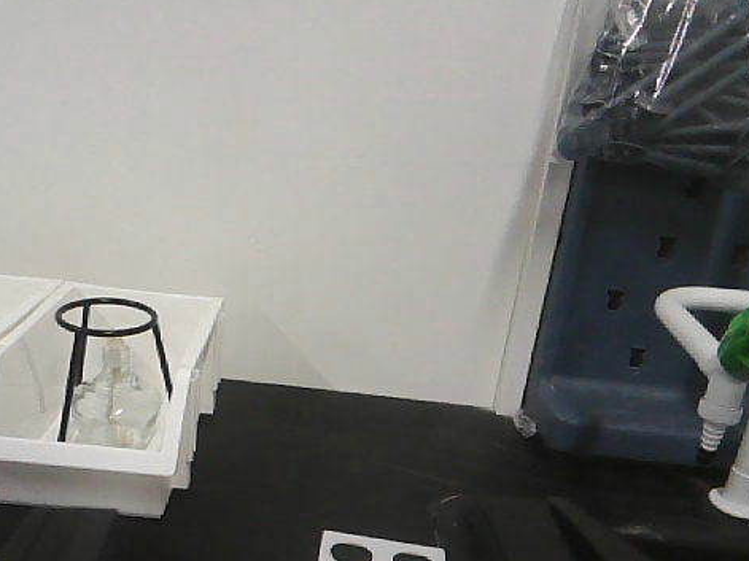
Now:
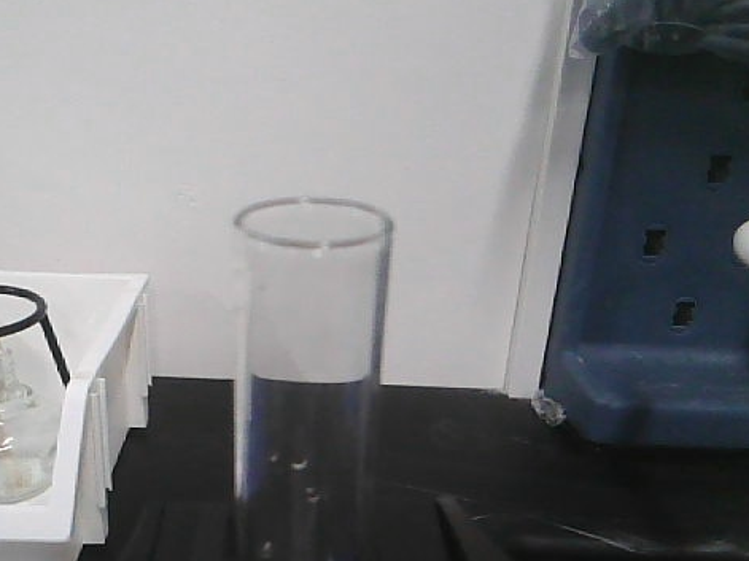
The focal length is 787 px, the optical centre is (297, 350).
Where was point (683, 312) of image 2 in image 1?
[636, 356]
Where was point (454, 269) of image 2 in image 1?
[458, 310]
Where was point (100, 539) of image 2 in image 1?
[185, 485]
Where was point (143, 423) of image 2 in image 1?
[211, 410]
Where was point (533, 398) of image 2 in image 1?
[515, 415]
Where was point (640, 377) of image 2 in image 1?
[596, 403]
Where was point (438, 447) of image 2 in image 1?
[435, 446]
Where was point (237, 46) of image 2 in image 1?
[304, 132]
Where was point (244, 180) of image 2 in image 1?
[300, 230]
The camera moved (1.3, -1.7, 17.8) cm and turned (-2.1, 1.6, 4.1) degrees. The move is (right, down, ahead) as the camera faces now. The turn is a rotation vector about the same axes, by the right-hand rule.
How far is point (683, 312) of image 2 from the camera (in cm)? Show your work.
Match in image 1: (636, 356)
Lens distortion: small
Without the rotation = (636, 356) rotated by (2.1, -1.6, -4.1) degrees = (609, 304)
Disparity in x = 609 - 683 = -74 px
Pixels from centre = 609 - 297 = 312 px
Depth = (focal length × move right - pixels from centre × move ahead) / disparity = (787 × 1.3 - 312 × 17.8) / (-74) = (1023.1 - 5553.6) / (-74) = -4530.5 / (-74) = 61.2 cm
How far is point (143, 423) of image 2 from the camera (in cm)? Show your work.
Match in image 1: (211, 410)
Lens distortion: small
Without the rotation = (211, 410) rotated by (2.1, -1.6, -4.1) degrees = (192, 388)
Disparity in x = 192 - 143 = 49 px
Pixels from centre = 192 - 297 = -105 px
Depth = (focal length × move right - pixels from centre × move ahead) / disparity = (787 × 1.3 - (-105) × 17.8) / 49 = (1023.1 - (-1869)) / 49 = 2892.1 / 49 = 59.0 cm
